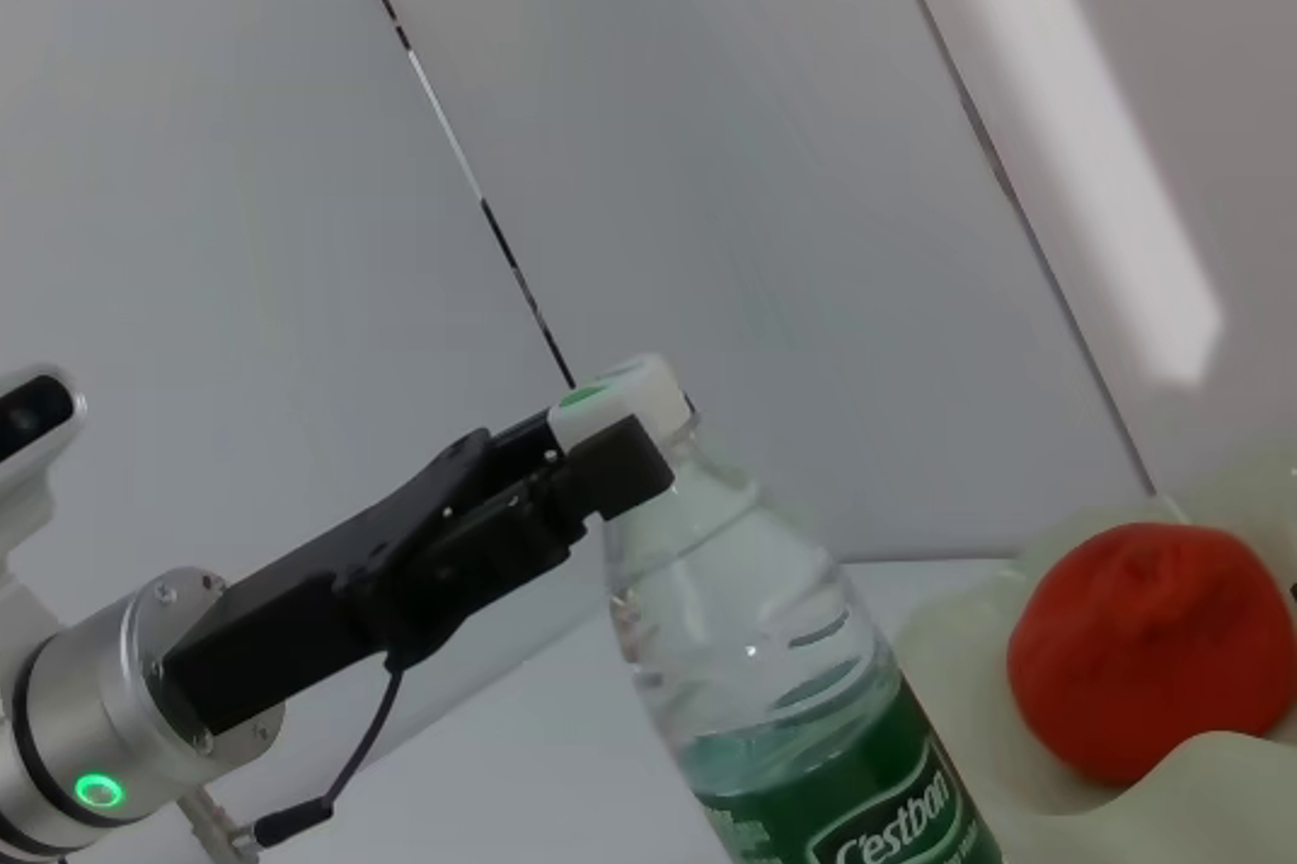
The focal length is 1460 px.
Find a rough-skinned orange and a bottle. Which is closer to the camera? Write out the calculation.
Rough-skinned orange: at (1150, 647), depth: about 44.1 cm
Bottle: at (777, 703), depth: about 34.1 cm
Comparison: 34.1 < 44.1
Closer: bottle
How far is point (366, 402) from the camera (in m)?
0.948
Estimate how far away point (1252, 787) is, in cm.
35.1
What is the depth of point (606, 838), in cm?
61.4
